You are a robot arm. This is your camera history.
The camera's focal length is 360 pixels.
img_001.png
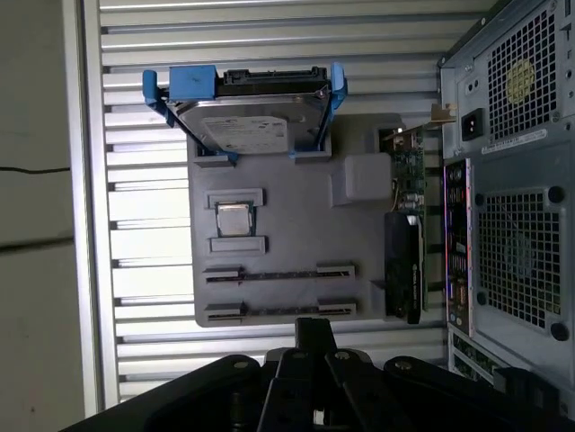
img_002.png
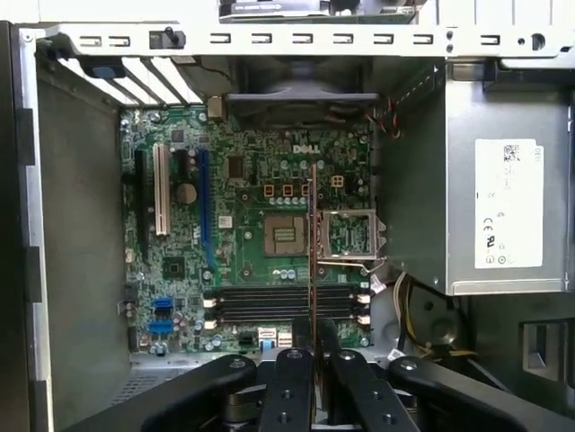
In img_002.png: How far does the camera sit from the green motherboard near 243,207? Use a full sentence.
The distance between the lens and the green motherboard near 243,207 is 352 mm.
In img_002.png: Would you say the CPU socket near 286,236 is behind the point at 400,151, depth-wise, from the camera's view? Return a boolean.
True
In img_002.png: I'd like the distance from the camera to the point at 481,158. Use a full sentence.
The point at 481,158 has a depth from the camera of 212 mm.
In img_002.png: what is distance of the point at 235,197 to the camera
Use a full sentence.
The range from the camera to the point at 235,197 is 351 mm.
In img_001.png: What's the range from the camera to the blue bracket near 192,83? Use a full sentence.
Measured from the camera, the blue bracket near 192,83 is 203 mm away.
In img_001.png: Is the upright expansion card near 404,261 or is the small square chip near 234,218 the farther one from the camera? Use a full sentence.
As for the upright expansion card near 404,261 and the small square chip near 234,218, the farther away is the small square chip.
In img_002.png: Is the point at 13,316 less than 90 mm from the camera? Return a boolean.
False
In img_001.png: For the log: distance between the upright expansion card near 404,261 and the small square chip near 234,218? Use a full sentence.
From the upright expansion card near 404,261 to the small square chip near 234,218 it is 162 mm.
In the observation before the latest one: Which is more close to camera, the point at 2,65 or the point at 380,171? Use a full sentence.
Of the two, the point at 2,65 and the point at 380,171, the one nearest the camera is the point at 380,171.
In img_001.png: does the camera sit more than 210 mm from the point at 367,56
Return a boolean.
True
